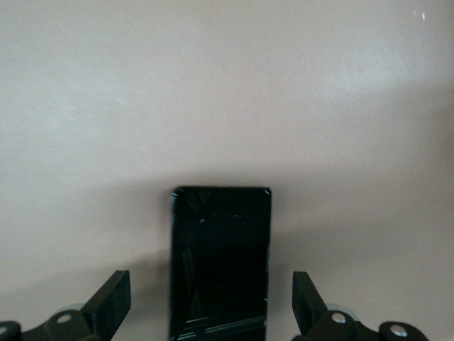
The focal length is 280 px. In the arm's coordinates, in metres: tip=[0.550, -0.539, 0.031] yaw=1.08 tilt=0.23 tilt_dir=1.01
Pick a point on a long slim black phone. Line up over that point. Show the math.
Long slim black phone: at (220, 263)
Where the gripper would land: (208, 269)
Offset right in the picture ≈ 0.008 m
Offset up in the picture ≈ 0.003 m
Picture right, in the arm's axes = (cos(yaw), sin(yaw)) = (cos(1.08), sin(1.08)) = (0.471, 0.882)
Picture up, in the arm's axes = (-sin(yaw), cos(yaw)) = (-0.882, 0.471)
Move = offset right × picture right + offset up × picture up = 0.008 × (0.471, 0.882) + 0.003 × (-0.882, 0.471) = (0.001, 0.008) m
Target = tip + move = (0.550, -0.539) + (0.001, 0.008) = (0.551, -0.531) m
Length of the move = √(0.001² + 0.008²) = 0.008 m
Lined up before the move (within 0.02 m)? 0.008 < 0.02, so yes
